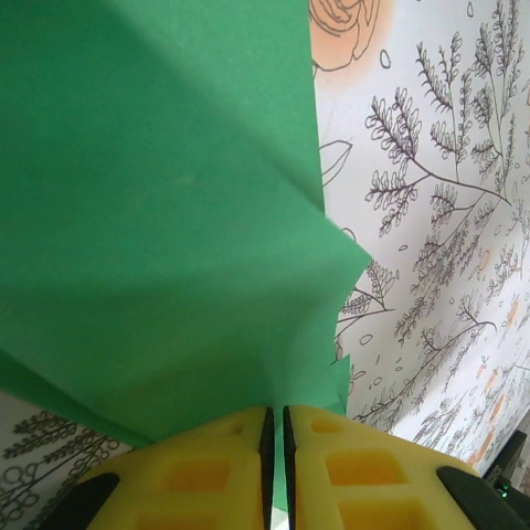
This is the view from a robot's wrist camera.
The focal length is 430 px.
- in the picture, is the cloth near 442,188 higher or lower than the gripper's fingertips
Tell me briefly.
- The cloth near 442,188 is higher in the picture.
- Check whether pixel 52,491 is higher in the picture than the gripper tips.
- No.
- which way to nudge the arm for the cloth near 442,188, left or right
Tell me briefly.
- Right, that's it.
